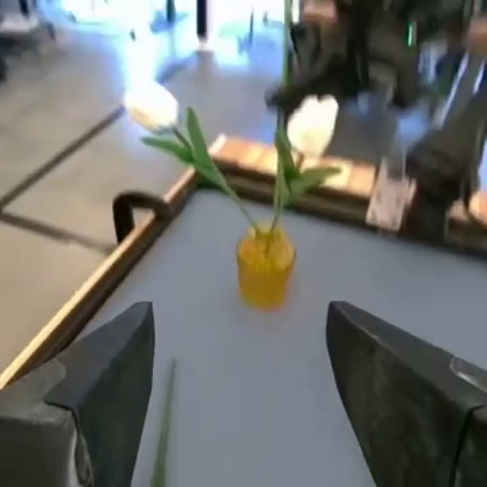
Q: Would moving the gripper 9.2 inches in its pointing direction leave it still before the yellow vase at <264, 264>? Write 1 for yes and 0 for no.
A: 1
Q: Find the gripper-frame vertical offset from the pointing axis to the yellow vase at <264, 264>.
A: 5.6 inches down
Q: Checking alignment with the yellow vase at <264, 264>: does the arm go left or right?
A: right
